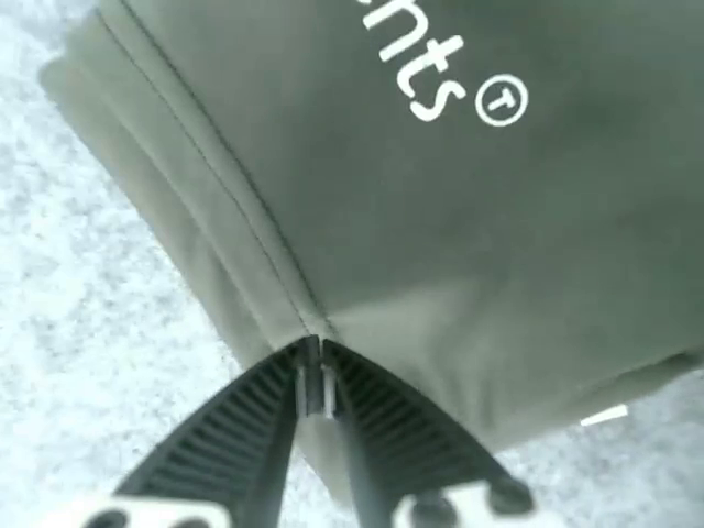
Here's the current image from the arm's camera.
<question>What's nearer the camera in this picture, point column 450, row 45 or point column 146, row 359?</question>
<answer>Point column 450, row 45, I think.</answer>
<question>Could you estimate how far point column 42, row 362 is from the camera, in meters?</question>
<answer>That's 0.161 m.</answer>
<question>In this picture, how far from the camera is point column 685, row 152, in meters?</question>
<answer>I'd estimate 0.128 m.</answer>
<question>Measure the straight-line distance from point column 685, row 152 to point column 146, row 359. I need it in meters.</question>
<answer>Best guess: 0.164 m.</answer>
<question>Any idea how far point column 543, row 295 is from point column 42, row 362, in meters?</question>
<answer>approx 0.156 m</answer>
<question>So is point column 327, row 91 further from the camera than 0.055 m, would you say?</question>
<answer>yes</answer>
